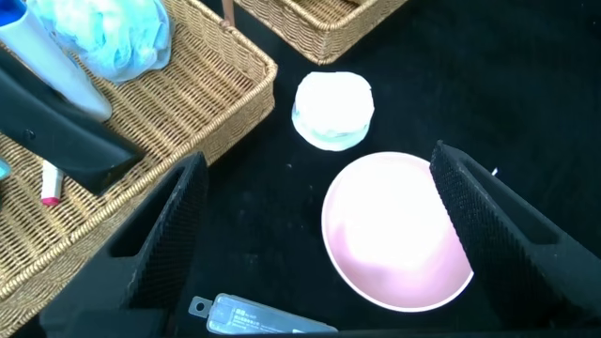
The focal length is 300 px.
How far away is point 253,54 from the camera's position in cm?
35.8

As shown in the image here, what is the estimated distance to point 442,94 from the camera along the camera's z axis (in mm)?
429

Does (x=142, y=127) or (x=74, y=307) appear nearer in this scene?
(x=74, y=307)

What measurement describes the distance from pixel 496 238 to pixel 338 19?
45.8cm

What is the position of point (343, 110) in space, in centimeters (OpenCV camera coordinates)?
(5.8, -6.9, 36.4)

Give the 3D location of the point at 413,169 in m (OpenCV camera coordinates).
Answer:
(0.122, 0.002, 0.311)

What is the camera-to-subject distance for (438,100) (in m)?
0.423

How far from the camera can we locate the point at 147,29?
12.47 inches

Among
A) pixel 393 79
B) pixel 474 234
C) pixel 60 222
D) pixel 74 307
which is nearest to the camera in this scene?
pixel 74 307

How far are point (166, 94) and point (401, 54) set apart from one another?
33.7 cm

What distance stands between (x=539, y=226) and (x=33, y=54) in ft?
1.166

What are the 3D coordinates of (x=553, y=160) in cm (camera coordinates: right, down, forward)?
(34.6, -1.0, 40.1)

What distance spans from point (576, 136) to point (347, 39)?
0.346m

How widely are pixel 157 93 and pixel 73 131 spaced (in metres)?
0.115

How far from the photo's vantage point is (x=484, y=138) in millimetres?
404

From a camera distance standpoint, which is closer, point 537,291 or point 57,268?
point 537,291

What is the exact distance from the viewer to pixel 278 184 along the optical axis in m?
0.356

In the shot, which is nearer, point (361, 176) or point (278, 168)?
point (361, 176)

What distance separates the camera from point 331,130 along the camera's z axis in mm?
357

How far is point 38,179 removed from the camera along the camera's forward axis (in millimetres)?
331

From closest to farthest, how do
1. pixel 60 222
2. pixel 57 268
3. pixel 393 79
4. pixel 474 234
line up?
pixel 474 234 → pixel 57 268 → pixel 60 222 → pixel 393 79

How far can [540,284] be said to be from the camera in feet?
0.223

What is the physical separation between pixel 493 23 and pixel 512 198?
1.806 ft
